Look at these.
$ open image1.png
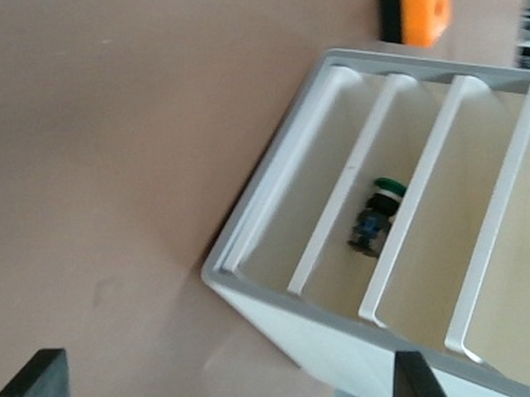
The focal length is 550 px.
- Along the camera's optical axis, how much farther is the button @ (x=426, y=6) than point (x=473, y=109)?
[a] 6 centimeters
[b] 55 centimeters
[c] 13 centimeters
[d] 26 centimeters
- c
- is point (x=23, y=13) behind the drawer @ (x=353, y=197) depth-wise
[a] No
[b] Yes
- a
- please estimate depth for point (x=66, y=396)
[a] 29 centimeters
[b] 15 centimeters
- b
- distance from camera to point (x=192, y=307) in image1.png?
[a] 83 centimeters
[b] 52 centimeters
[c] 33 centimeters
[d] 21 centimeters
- b
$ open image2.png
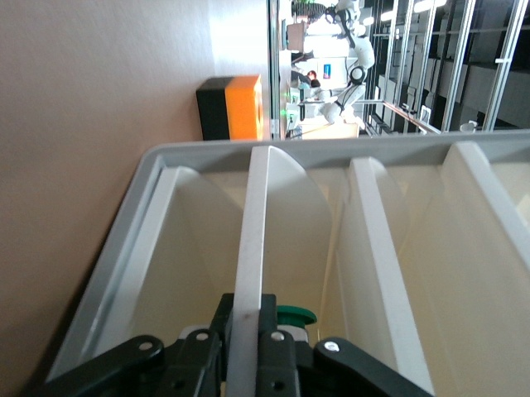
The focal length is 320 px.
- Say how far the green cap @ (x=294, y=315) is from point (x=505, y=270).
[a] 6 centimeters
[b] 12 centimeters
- b
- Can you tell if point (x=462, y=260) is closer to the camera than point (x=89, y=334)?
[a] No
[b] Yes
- a
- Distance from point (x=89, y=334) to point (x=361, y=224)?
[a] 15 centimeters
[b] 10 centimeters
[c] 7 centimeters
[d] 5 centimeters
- a
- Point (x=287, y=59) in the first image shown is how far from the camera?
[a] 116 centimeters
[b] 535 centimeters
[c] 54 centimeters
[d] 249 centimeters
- c
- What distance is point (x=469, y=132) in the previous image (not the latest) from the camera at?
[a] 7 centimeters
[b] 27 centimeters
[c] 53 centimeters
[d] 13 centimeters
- c
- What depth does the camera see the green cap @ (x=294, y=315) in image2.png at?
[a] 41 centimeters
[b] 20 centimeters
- b
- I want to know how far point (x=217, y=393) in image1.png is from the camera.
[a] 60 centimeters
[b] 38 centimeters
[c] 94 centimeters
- a
